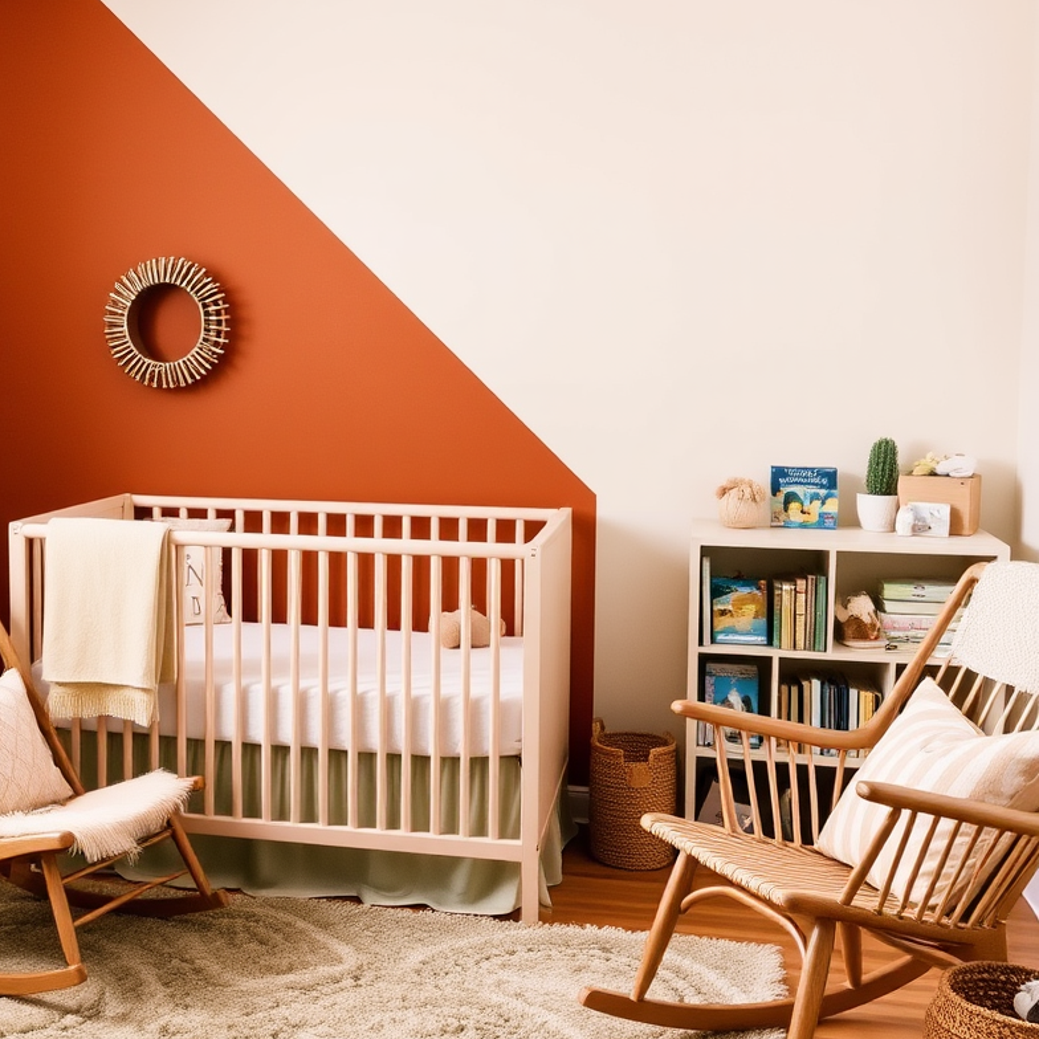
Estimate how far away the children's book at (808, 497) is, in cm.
376.4
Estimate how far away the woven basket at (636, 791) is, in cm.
365.0
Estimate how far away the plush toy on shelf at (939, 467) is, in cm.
365.0
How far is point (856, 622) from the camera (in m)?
3.584
